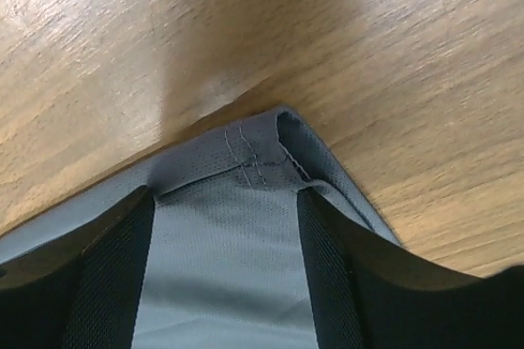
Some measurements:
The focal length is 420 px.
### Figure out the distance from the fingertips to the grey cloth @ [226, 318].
9.3 cm.

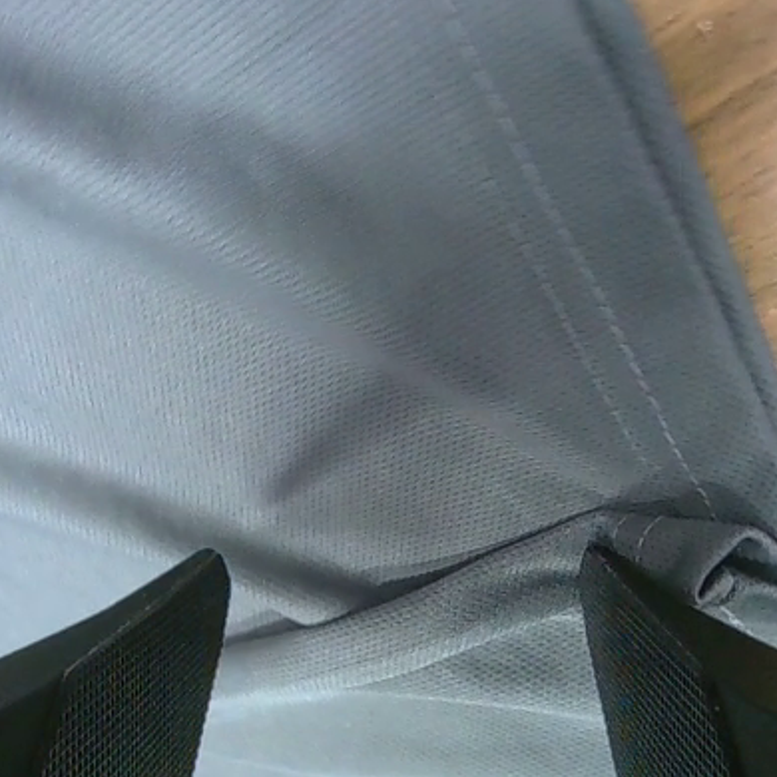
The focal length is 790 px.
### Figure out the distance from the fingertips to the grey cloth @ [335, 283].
5.5 cm.

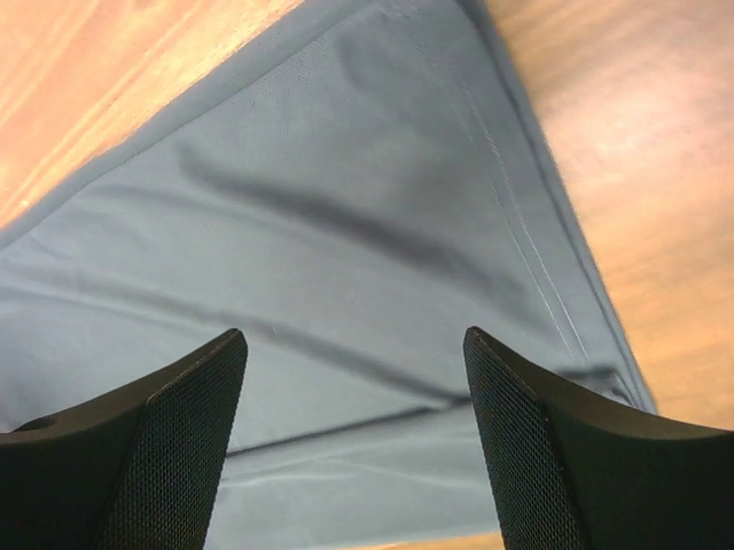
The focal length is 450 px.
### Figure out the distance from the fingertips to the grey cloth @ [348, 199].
7.8 cm.

